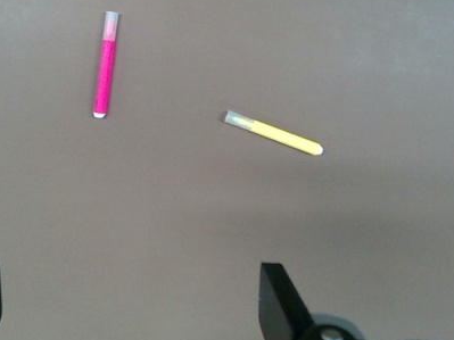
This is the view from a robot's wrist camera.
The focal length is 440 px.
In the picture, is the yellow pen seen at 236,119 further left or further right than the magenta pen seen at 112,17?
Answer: Right
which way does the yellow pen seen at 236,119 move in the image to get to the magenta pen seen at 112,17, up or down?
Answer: Up
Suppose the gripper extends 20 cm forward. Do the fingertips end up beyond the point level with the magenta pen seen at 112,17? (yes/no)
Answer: No
